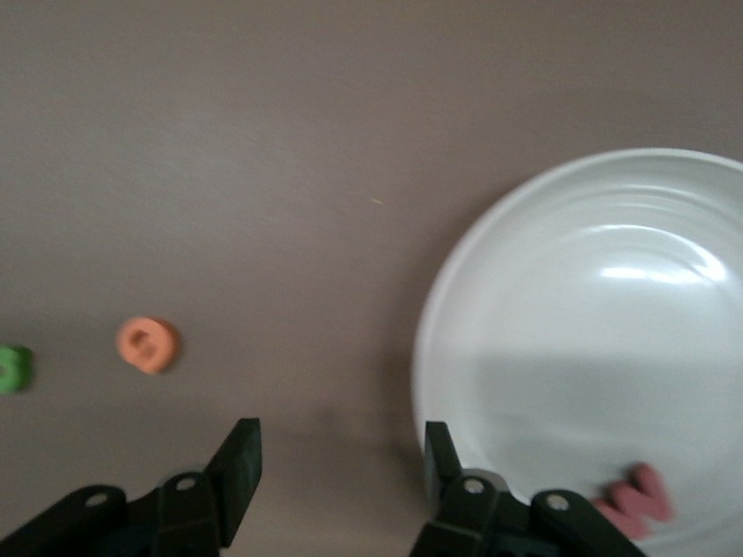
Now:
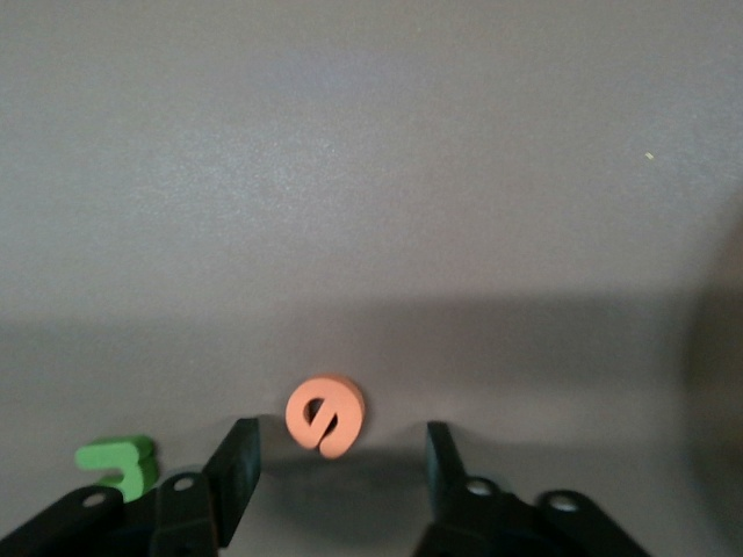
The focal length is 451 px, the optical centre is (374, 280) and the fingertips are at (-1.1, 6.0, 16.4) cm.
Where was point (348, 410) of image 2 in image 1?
[162, 344]
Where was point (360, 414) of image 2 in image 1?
[170, 347]
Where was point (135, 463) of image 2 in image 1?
[13, 363]
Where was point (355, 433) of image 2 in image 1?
[165, 359]
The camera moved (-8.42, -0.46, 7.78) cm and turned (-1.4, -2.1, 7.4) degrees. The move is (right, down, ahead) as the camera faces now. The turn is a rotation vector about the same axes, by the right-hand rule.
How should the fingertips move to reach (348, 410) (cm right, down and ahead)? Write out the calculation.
In image 1: (162, 344)
Lens distortion: small
Without the rotation = (162, 344) rotated by (1.4, 2.1, -7.4) degrees = (192, 357)
Disparity in x = 192 - 348 = -156 px
Pixels from centre = 192 - 374 = -182 px
Depth = (focal length · move right - pixels from centre · move ahead) / disparity = (451 · (-8.42) - (-182) · 7.78) / (-156) = (-3797.42 - (-1415.96)) / (-156) = -2381.46 / (-156) = 15.3 cm
Right of the camera = (x - centre x) · depth / focal length = (348 - 374) · 15.3 / 451 = -0.9 cm
Down from the camera = (y - centre y) · depth / focal length = (410 - 280) · 15.3 / 451 = 4.4 cm
From the fingertips = (right, down, depth) - fingertips = (-0.9, 4.4, 15.3) - (-1.1, 6.0, 16.4) = (0.2, -1.6, -1.1) cm
Between the fingers? maybe
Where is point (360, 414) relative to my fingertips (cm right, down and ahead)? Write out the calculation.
In image 1: (170, 347)
Lens distortion: small
Without the rotation = (170, 347) rotated by (1.4, 2.1, -7.4) degrees = (200, 359)
Disparity in x = 200 - 360 = -160 px
Pixels from centre = 200 - 374 = -174 px
Depth = (focal length · move right - pixels from centre · move ahead) / disparity = (451 · (-8.42) - (-174) · 7.78) / (-160) = (-3797.42 - (-1353.72)) / (-160) = -2443.7 / (-160) = 15.3 cm
Right of the camera = (x - centre x) · depth / focal length = (360 - 374) · 15.3 / 451 = -0.5 cm
Down from the camera = (y - centre y) · depth / focal length = (414 - 280) · 15.3 / 451 = 4.5 cm
From the fingertips = (right, down, depth) - fingertips = (-0.5, 4.5, 15.3) - (-1.1, 6.0, 16.4) = (0.6, -1.5, -1.1) cm
Between the fingers? maybe
